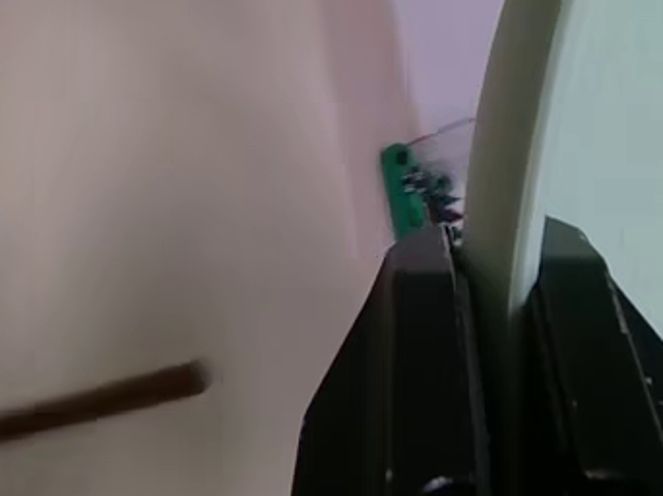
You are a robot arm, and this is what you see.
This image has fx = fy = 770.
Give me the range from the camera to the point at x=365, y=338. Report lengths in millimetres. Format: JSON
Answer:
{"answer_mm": 72}
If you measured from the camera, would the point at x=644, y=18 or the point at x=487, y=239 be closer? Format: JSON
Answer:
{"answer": "point at x=487, y=239"}
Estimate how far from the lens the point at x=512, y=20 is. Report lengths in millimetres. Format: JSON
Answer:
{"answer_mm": 80}
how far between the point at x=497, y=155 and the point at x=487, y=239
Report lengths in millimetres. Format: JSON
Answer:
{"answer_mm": 8}
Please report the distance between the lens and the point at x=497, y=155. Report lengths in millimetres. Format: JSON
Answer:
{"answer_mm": 76}
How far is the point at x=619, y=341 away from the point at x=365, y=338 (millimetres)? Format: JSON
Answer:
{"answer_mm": 23}
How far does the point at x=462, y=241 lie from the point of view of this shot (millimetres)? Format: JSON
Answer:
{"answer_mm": 81}
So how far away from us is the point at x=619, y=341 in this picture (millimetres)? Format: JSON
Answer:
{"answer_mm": 68}
